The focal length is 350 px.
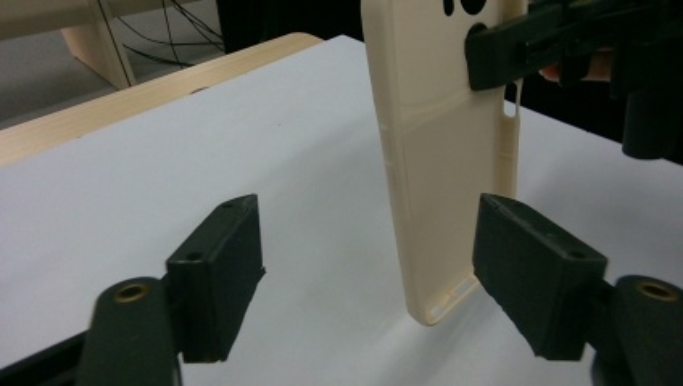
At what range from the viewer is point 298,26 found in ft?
4.500

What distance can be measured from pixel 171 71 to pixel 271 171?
5.693ft

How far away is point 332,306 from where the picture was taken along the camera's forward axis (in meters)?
0.234

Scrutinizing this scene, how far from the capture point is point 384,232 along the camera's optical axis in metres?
0.285

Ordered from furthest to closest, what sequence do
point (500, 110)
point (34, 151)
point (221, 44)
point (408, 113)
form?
1. point (221, 44)
2. point (34, 151)
3. point (500, 110)
4. point (408, 113)

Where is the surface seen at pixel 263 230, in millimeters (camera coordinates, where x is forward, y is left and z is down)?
(274, 61, 29)

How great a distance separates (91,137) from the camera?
33.7 cm

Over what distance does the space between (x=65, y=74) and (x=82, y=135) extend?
180.4cm

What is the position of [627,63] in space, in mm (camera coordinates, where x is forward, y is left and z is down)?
(148, -122, -56)

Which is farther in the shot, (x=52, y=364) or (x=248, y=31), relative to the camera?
(x=248, y=31)

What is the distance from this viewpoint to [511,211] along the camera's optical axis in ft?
0.260

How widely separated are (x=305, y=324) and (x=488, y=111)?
0.165 meters

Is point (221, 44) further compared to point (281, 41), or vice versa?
point (221, 44)

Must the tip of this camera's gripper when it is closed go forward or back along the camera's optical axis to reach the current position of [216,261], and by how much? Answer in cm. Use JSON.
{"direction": "back", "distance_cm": 4.8}

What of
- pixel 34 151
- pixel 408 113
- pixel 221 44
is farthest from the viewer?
pixel 221 44

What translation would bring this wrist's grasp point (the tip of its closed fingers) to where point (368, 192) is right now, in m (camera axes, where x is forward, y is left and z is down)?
(0.202, -0.015, -0.009)

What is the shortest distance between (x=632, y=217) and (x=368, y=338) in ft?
0.892

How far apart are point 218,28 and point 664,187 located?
6.550 ft

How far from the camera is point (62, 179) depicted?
0.294 meters

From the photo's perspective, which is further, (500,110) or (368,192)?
(368,192)

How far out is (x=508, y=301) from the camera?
77mm

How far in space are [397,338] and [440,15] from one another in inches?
7.28

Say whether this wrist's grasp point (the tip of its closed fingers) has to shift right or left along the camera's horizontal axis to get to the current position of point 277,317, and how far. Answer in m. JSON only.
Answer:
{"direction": "left", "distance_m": 0.050}

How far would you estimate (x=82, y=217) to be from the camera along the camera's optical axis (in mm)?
267

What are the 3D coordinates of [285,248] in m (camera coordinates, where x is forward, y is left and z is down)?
(0.264, 0.042, 0.042)

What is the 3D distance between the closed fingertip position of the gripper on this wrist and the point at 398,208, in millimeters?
35

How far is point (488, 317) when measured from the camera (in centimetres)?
23.8
